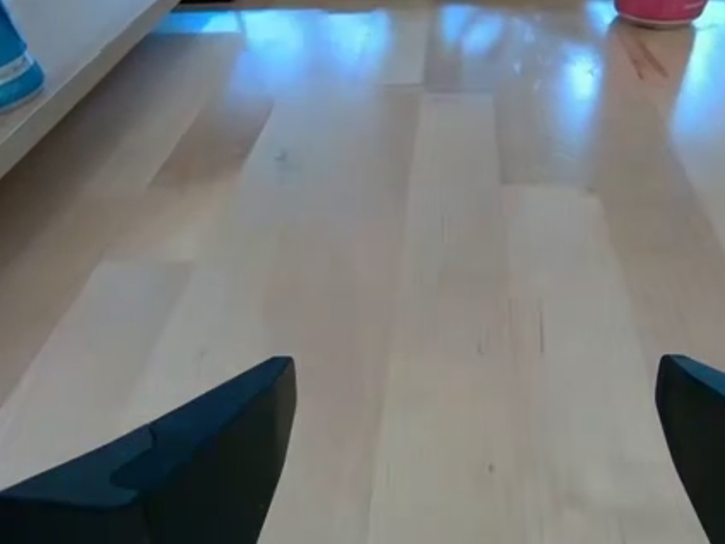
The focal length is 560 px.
Prompt: If you measured from the camera, would the spot at pixel [657, 214] or the spot at pixel [529, 156] be closer? Answer in a sentence.
Response: Looking at the spot at pixel [657, 214] and the spot at pixel [529, 156], the camera sits closer to the spot at pixel [657, 214].

Prompt: If you measured from the camera, would the spot at pixel [19, 0] or the spot at pixel [553, 435] be closer? Answer in a sentence.
Response: Looking at the spot at pixel [19, 0] and the spot at pixel [553, 435], the camera sits closer to the spot at pixel [553, 435].

Prompt: If you measured from the camera, would the spot at pixel [173, 490] or the spot at pixel [659, 298] be closer? Answer in a sentence.
Response: Looking at the spot at pixel [173, 490] and the spot at pixel [659, 298], the camera sits closer to the spot at pixel [173, 490].

Prompt: Depth reading at the spot at pixel [530, 411]? Round it. Answer in a sentence.
Response: The estimated depth of the spot at pixel [530, 411] from the camera is 18 cm.

